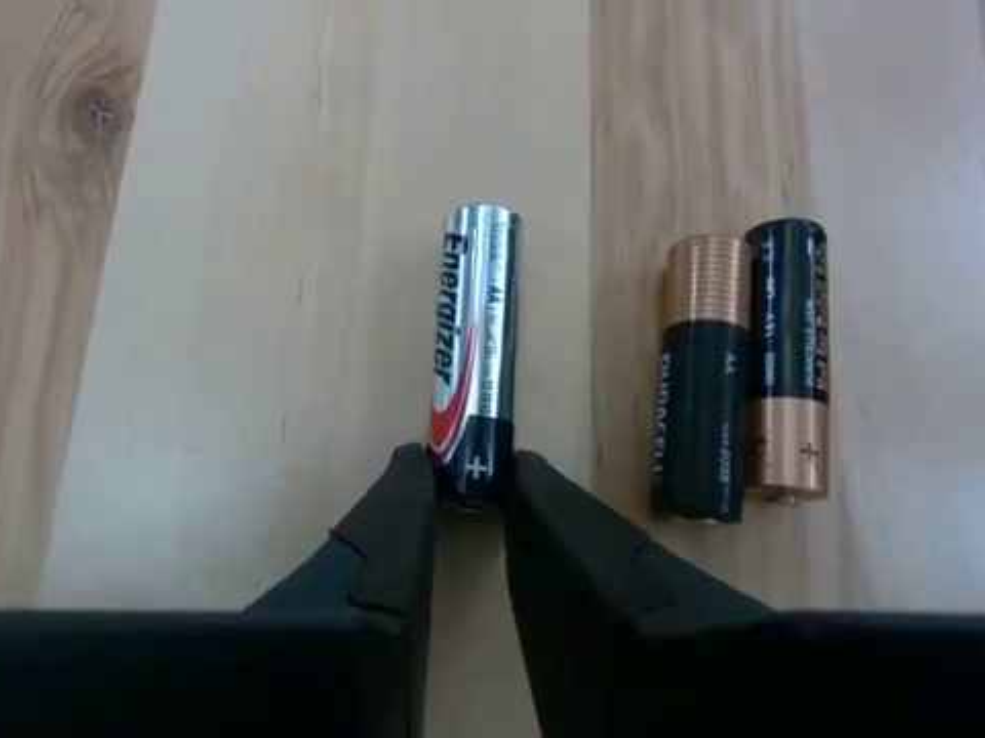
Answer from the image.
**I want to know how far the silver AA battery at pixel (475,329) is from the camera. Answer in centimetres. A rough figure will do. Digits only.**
10

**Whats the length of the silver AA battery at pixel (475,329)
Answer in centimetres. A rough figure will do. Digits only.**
5

